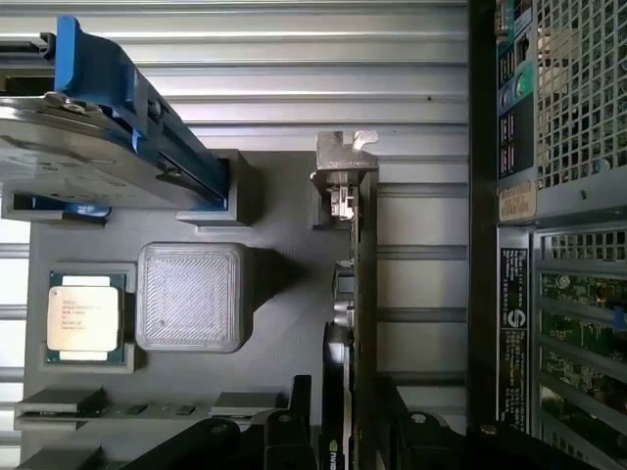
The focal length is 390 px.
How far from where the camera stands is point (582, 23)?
15.4cm

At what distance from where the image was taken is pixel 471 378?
0.224 metres

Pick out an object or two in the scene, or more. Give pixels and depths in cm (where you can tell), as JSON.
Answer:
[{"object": "grey square ribbed block", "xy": [191, 297], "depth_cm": 9.9}, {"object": "gpu", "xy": [362, 295]}]

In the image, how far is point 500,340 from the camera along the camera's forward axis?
222mm

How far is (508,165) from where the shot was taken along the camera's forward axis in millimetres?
212

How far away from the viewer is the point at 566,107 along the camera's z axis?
0.539 ft

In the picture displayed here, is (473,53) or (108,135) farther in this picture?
(473,53)

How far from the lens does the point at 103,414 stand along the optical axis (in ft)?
0.708

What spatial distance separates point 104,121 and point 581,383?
244mm

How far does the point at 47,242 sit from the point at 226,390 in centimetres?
14.7

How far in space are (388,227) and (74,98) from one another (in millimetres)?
191

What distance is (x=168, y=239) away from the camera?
0.241 m

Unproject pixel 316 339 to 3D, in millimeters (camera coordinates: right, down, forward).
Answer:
(3, 61, 237)

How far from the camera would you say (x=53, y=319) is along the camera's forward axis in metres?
0.224

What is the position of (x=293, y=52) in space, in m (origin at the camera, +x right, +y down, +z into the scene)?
(-0.013, -0.124, 0.253)

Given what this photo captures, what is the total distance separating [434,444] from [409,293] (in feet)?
0.531

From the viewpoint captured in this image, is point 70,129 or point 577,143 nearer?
point 70,129

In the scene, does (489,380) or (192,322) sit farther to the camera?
(489,380)
